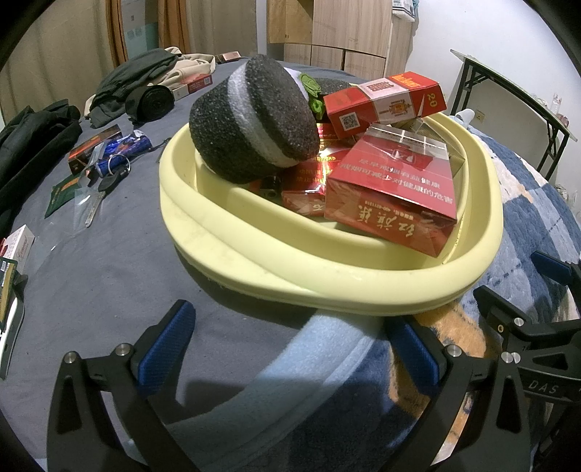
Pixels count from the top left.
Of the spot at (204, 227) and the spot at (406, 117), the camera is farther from the spot at (406, 117).
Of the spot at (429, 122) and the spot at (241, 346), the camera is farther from the spot at (429, 122).
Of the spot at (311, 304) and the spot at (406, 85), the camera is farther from the spot at (406, 85).
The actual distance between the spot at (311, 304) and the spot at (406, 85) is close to 15 cm.
